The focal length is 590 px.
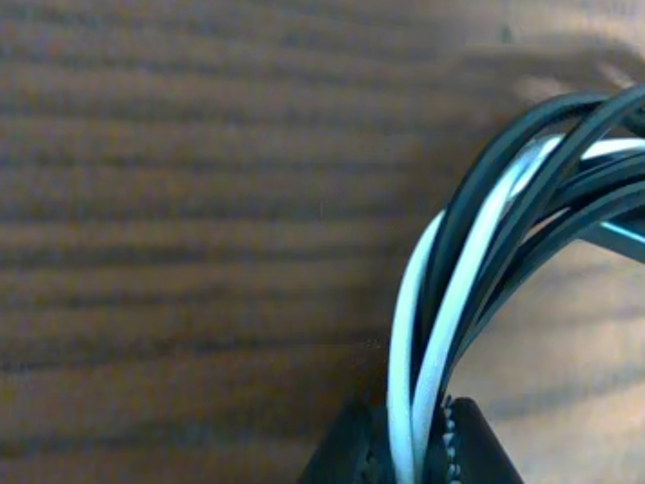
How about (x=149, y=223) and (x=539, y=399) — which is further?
(x=539, y=399)

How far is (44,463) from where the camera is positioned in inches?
3.44

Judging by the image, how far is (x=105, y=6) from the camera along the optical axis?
85 mm

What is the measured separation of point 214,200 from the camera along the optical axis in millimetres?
91

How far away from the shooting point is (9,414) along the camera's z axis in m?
0.086

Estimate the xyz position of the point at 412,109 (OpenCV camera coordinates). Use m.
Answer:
(0.015, -0.022, 0.098)

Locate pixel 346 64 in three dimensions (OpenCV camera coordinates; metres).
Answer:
(0.004, -0.029, 0.095)

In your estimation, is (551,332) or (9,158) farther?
(551,332)

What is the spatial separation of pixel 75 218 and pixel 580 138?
0.079 meters

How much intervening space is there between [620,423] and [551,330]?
0.092ft

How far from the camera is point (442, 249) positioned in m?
0.092

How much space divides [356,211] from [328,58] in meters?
0.025

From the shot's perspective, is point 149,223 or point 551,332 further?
point 551,332

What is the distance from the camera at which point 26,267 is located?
85 millimetres

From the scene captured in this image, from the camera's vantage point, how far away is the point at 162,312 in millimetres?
90

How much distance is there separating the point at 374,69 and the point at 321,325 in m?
0.043

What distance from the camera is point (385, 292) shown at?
99mm

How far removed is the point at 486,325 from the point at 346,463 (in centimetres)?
4.4

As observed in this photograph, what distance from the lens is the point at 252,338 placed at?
94 millimetres

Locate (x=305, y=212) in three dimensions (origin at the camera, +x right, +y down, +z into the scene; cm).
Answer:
(-0.2, -0.5, 9.5)

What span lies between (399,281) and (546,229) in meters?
0.027
